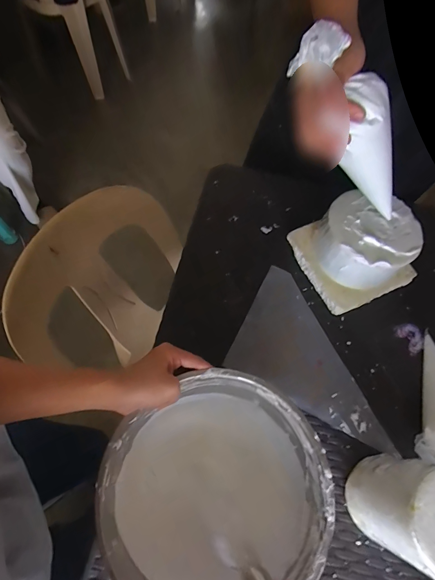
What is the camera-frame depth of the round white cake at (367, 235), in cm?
52.4
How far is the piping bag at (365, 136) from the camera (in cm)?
35.9
